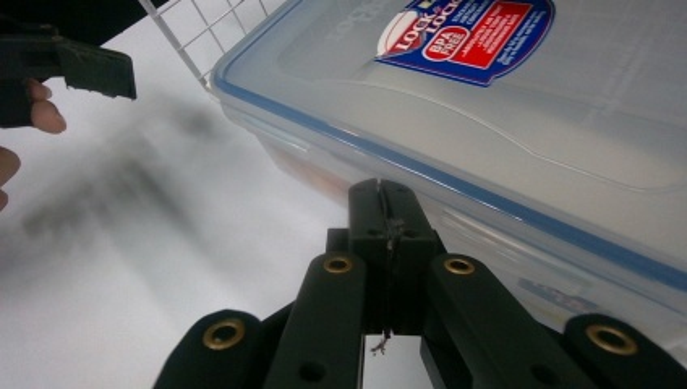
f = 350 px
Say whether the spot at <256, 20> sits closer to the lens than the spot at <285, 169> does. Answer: no
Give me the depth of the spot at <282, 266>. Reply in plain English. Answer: Looks like 18.7 cm.
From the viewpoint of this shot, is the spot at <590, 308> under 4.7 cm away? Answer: no
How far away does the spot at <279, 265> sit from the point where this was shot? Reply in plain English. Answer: I'd say 18.8 cm.
